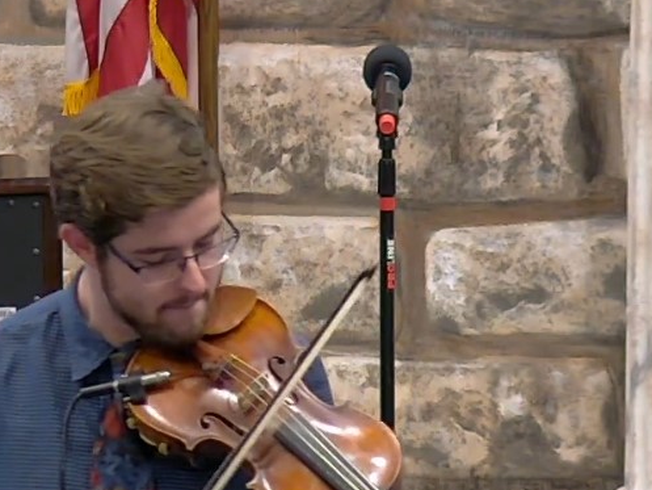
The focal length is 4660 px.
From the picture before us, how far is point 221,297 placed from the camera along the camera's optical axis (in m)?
4.63

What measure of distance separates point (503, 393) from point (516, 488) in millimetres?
227

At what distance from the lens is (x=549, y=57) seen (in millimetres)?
10715

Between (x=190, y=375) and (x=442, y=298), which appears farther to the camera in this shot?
(x=442, y=298)

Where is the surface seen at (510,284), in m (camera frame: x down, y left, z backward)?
(0.09, -0.43, -10.73)

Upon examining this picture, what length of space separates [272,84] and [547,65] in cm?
69

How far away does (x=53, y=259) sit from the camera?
6.82 meters

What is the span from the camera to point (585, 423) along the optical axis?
10.7 metres

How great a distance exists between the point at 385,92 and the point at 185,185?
4119 mm

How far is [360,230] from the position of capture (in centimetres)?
1088

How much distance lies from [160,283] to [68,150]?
151 mm

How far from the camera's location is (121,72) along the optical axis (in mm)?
9739

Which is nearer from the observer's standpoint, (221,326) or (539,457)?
(221,326)

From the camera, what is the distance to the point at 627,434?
991 centimetres

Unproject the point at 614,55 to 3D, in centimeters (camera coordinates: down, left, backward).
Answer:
(-43, -66, -1063)

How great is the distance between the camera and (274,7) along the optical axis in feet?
36.1

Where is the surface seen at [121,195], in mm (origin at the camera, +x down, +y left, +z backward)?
(-46, 187, -4247)

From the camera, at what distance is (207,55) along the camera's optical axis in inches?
395

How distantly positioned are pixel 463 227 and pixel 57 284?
162 inches

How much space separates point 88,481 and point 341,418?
0.25 meters
